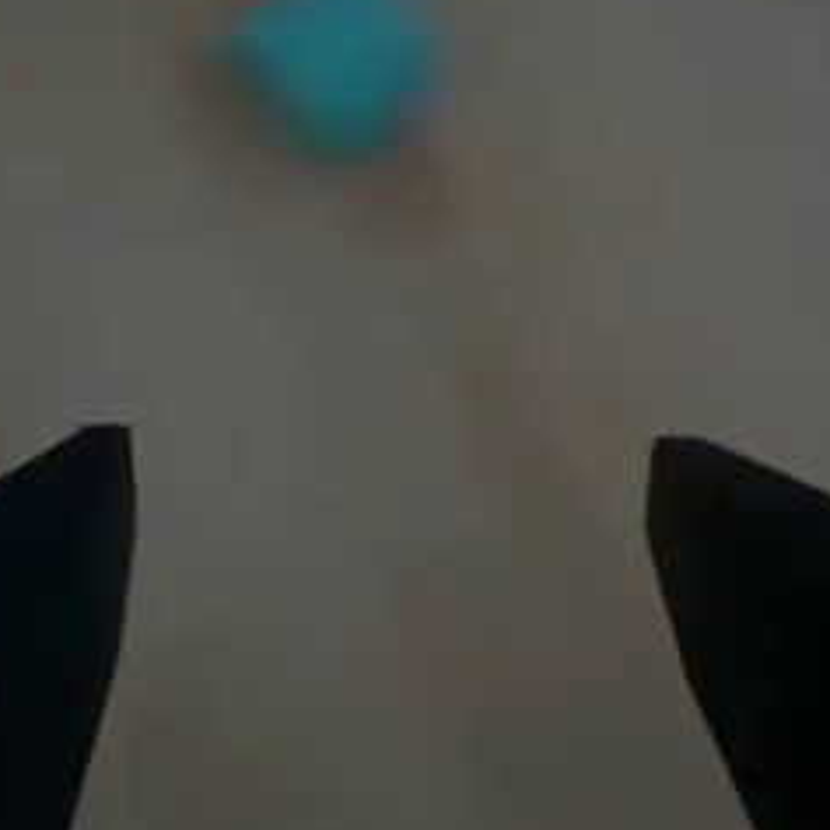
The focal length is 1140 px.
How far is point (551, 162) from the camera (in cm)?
22.9
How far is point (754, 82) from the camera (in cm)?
23.7
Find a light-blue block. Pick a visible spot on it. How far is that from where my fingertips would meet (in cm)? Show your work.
Where the fingertips would meet: pixel (411, 477), depth ≈ 10.9 cm
Light-blue block: pixel (337, 47), depth ≈ 21.8 cm
Forward = object depth - fingertip depth = 21.8 - 10.9 = 10.9 cm
Right of the fingertips ≈ -0.3 cm
Down from the fingertips ≈ -6.4 cm
Straight-line distance = √(forward² + right² + down²) = √(10.9² + (-0.3)² + (-6.4)²) = 12.6 cm
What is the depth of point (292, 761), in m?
0.191
